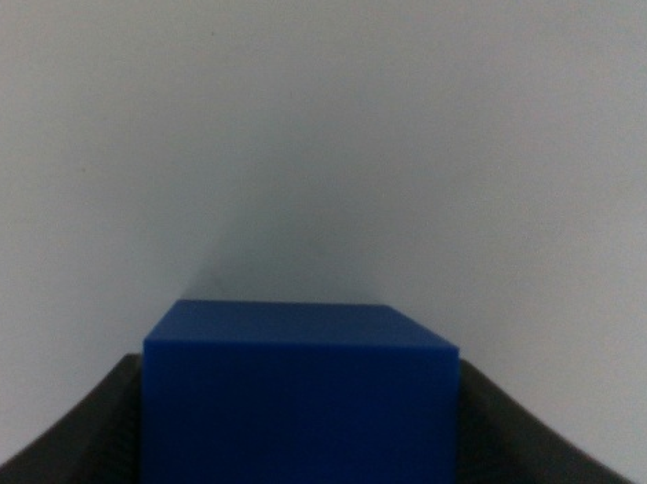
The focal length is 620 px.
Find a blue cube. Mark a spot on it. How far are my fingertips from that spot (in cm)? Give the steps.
Where the fingertips would meet: at (286, 407), depth ≈ 11.9 cm
Blue cube: at (299, 392), depth ≈ 10.7 cm
Forward = object depth - fingertip depth = 10.7 - 11.9 = -1.2 cm
Right of the fingertips ≈ 0.1 cm
Down from the fingertips ≈ -0.6 cm
Straight-line distance = sqrt(forward^2 + right^2 + down^2) = sqrt((-1.2)^2 + 0.1^2 + (-0.6)^2) = 1.3 cm
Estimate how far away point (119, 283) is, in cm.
15.0
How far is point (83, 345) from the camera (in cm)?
15.0
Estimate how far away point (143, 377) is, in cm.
10.7
